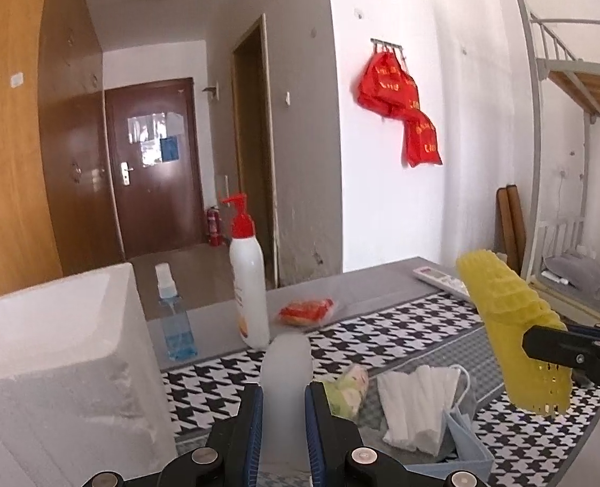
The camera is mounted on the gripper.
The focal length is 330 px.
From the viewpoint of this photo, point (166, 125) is 3.345 m away.
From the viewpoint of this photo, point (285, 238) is 2.160 m away.
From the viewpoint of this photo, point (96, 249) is 1.914 m away.
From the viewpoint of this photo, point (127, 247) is 3.419 m away.
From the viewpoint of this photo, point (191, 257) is 3.330 m away.
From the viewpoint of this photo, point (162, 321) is 0.375 m away.
